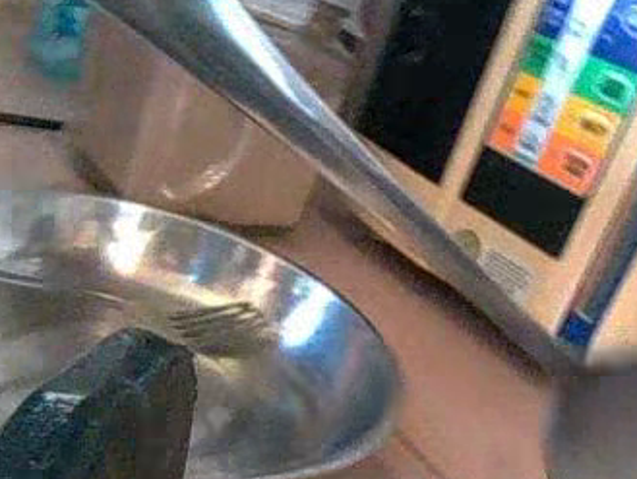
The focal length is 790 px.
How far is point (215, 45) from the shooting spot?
0.316 feet

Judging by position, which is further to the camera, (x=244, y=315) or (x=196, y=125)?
(x=196, y=125)

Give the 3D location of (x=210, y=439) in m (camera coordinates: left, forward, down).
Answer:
(0.036, 0.259, 0.067)

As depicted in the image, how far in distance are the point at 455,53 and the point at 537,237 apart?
0.12 meters

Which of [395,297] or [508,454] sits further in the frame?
[395,297]

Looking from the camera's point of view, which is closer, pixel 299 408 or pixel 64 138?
pixel 299 408

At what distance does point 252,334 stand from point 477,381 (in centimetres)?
12.3

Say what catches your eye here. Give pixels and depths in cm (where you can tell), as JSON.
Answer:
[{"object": "metal spoon", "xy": [343, 169]}, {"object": "fork", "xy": [204, 319], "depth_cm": 31.3}, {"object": "steel bowl", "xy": [55, 334], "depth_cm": 27.2}]

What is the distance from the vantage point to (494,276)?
1.295 ft

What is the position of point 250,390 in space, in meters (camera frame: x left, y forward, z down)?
(0.025, 0.288, 0.056)

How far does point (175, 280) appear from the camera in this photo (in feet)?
1.07

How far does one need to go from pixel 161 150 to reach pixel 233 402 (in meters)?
0.15

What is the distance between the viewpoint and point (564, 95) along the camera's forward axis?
0.37 meters

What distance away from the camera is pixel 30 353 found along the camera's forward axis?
259 millimetres

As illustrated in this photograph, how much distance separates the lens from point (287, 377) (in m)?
0.30

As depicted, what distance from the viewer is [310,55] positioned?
0.40 m

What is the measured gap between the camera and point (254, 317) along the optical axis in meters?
0.32

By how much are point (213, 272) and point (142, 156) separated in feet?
0.29
